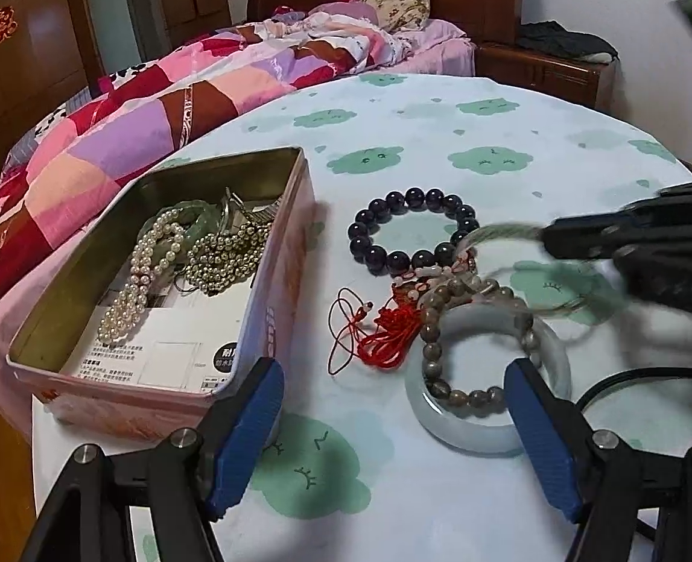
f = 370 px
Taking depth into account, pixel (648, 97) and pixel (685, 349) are 170.2 centimeters apart.
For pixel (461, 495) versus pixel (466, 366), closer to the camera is pixel (461, 495).
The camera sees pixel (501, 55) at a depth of 117.2 centimeters.
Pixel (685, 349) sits 12.9 centimeters from the camera.
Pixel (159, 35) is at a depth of 235.4 centimeters.
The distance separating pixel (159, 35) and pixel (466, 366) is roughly 347.5 centimeters.
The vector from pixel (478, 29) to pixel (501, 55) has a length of 21.2 centimeters.
